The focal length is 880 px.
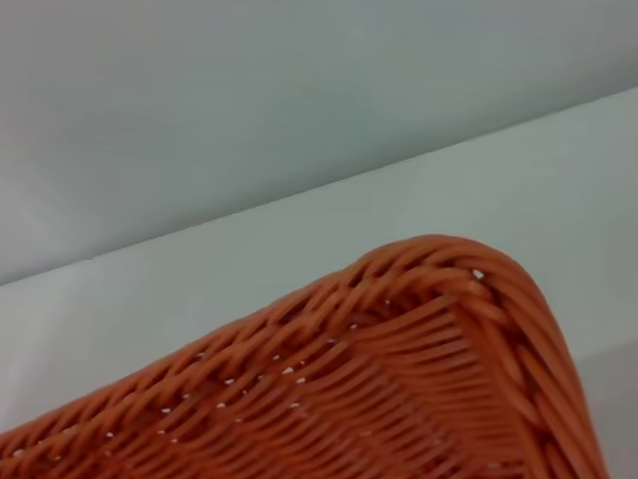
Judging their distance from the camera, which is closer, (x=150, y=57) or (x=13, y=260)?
(x=150, y=57)

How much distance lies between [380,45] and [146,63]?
12.5cm

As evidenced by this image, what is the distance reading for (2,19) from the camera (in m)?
0.46

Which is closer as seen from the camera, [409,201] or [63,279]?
[409,201]

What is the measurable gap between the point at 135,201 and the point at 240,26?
174mm

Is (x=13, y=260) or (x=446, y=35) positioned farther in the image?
(x=13, y=260)

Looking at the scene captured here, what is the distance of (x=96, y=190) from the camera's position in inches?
22.38

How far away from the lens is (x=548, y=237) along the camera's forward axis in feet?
1.26

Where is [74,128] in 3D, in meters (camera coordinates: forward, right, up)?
(0.521, -0.140, 0.064)

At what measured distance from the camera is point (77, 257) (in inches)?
25.04

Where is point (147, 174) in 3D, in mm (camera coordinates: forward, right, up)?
(548, -104, 40)

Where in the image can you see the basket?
(459,325)

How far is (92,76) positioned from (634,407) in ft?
1.07

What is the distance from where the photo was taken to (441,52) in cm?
43.4

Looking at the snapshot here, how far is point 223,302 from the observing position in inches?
19.73

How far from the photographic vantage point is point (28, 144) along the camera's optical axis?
1.764 feet

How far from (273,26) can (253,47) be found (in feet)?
0.06

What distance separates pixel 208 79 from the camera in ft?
1.55
